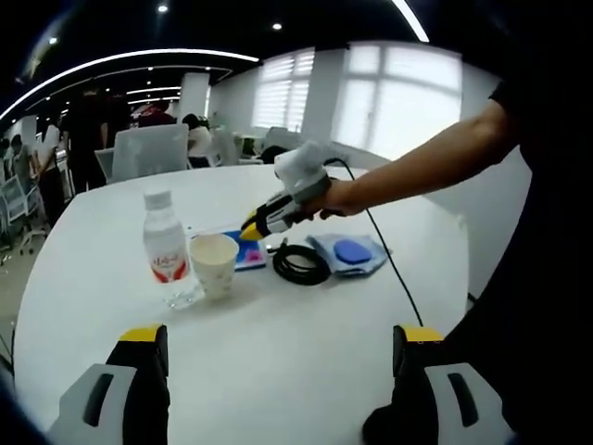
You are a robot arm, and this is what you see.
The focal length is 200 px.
closer to viewer the round white table near column 278, row 371 vs the blue mask packet near column 352, row 252: the round white table
depth at the blue tissue pack near column 250, row 255: 38.1 cm
distance between the blue mask packet near column 352, row 252 and the round white table near column 278, row 371: 30.0 cm
direct distance the blue tissue pack near column 250, row 255–the paper cup near column 215, row 264: 14.1 cm
the surface at column 410, row 139 distance from viewpoint: 180.2 cm
the surface at column 441, row 262 distance from lens: 44.4 cm
measured depth of the paper cup near column 215, row 264: 24.1 cm
the surface at column 317, row 374 or the surface at column 411, row 113 nearer camera: the surface at column 317, row 374
